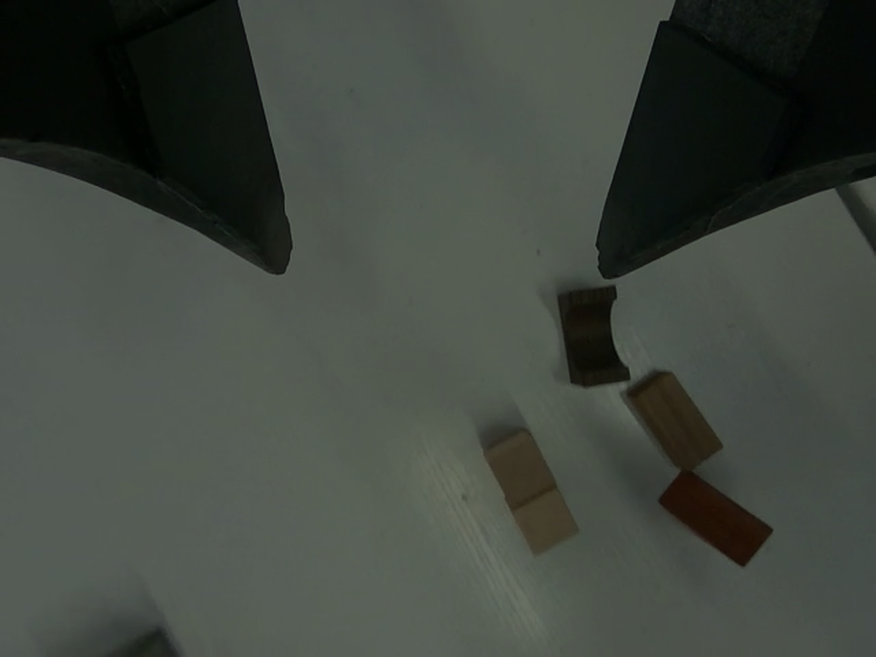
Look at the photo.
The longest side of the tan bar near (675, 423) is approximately 2.4 inches.
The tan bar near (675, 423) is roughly 1.3 inches across.
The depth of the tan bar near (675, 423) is 13.3 inches.
